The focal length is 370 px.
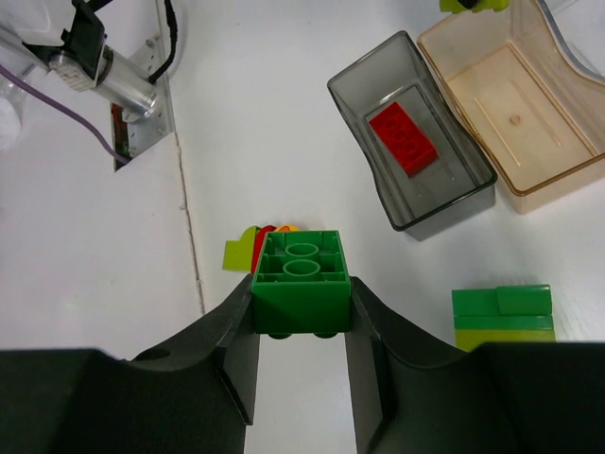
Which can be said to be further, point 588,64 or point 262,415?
point 262,415

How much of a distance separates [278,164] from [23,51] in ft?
1.10

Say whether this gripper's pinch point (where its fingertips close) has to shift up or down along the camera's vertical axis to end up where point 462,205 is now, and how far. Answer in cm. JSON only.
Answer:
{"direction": "up", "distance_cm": 4.1}

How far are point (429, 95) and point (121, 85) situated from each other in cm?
42.4

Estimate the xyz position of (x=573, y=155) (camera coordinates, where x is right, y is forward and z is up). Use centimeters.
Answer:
(20.7, 28.8, 6.0)

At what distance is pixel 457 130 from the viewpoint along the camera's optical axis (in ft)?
1.07

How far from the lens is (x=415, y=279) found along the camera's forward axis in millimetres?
327

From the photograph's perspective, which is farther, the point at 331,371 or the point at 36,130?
the point at 36,130

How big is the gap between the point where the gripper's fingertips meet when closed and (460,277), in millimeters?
206

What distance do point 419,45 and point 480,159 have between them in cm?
11.1

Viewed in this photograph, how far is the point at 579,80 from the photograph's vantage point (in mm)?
262

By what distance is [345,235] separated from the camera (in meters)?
0.37

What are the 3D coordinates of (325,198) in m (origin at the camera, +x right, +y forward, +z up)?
(0.017, 0.389, 0.035)

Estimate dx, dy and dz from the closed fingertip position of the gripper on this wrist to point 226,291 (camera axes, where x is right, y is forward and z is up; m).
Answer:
(-0.092, 0.275, -0.047)

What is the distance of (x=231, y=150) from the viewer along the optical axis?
47.1cm

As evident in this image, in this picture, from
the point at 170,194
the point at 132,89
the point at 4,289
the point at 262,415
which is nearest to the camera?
the point at 262,415

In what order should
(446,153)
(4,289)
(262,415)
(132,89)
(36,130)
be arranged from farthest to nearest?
(36,130) > (4,289) > (132,89) > (262,415) > (446,153)

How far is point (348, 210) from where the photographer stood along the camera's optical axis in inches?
14.70

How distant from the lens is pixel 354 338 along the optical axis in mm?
115

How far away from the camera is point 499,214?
12.02 inches

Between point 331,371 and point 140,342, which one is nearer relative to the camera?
point 331,371

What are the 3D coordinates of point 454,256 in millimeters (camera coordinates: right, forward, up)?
(123, 315, -21)

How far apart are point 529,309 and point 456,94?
0.21 metres

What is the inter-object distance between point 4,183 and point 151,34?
45.9 cm

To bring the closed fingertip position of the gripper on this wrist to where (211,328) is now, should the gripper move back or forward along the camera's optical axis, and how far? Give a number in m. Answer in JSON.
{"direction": "back", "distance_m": 0.057}

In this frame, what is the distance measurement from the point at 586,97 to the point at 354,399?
0.28 meters

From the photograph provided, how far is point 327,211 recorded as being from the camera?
0.38 metres
